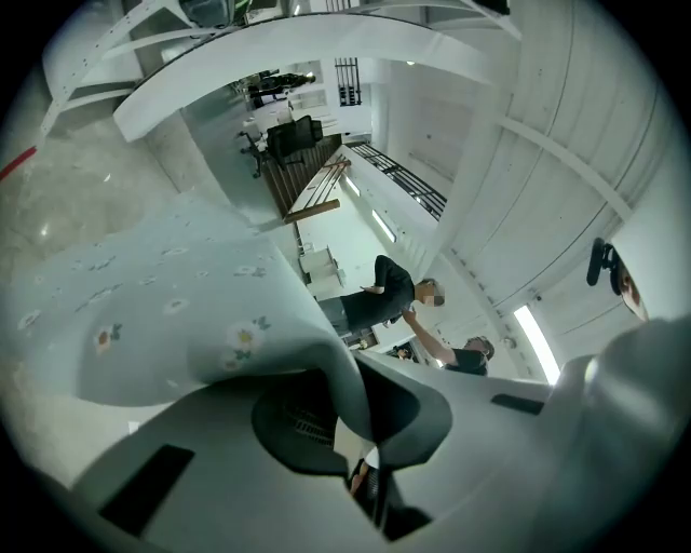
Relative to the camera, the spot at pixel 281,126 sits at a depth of 1.7 m.
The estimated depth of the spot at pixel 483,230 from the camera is 1.8 m.
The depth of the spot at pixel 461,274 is 2.2 m.
